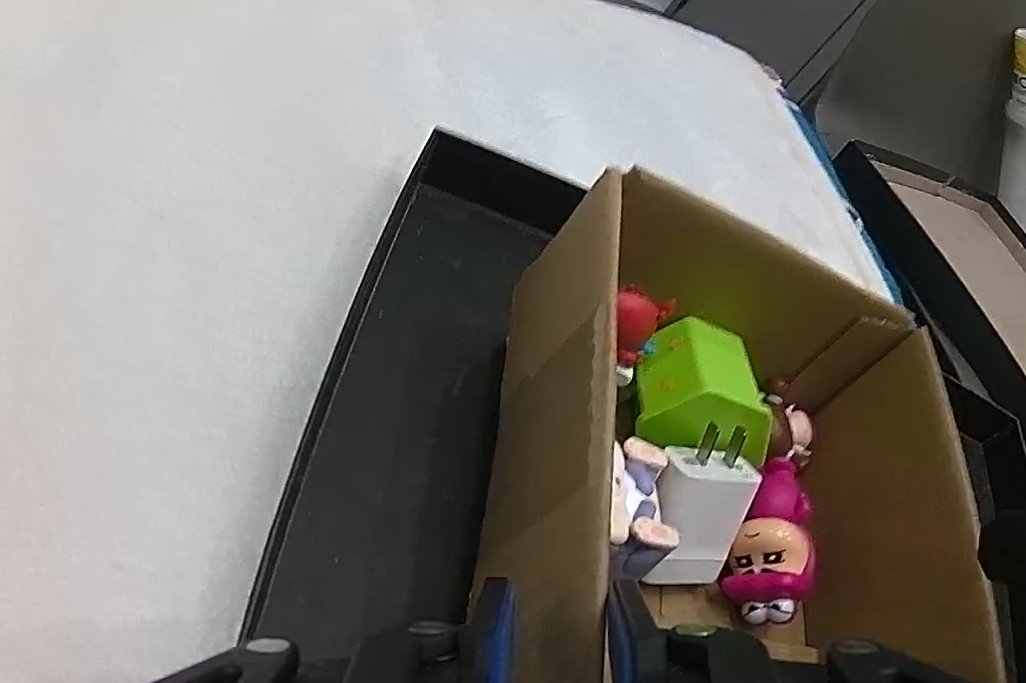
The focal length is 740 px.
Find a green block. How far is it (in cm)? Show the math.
Pixel: (696, 378)
Endpoints: (636, 373), (761, 398)
Apparent span = √((761 − 636)² + (398 − 373)²) = 127 px
Real span ≈ 5.0 cm
Depth = focal length × real span ÷ apparent span = 740 × 5.0 ÷ 127 = 29.1 cm
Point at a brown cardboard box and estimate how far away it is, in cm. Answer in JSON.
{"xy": [889, 485], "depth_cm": 28.0}
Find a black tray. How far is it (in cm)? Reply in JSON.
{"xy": [380, 512], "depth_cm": 24.8}
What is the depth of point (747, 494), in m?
0.266
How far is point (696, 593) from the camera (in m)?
0.284
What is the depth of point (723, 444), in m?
0.273
